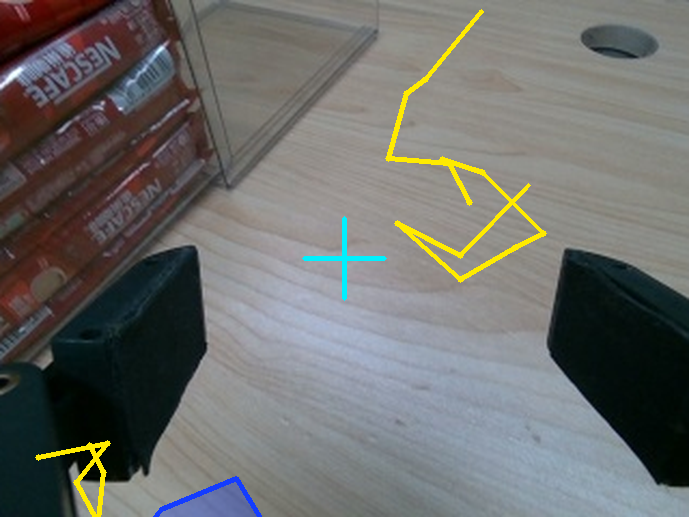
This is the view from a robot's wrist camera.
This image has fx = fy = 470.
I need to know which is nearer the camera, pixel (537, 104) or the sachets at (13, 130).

The sachets at (13, 130) is the nearer one.

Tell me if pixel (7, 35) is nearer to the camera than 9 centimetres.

no

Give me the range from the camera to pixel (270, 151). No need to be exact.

Approximately 27 centimetres.

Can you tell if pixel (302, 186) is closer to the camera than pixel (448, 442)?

no

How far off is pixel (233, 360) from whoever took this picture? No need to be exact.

19 centimetres from the camera.

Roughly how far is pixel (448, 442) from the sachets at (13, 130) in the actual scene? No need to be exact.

Best guess: 18 centimetres.

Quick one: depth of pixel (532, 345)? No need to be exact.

It's about 19 centimetres away.

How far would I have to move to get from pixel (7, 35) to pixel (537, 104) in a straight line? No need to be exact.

That's roughly 27 centimetres.

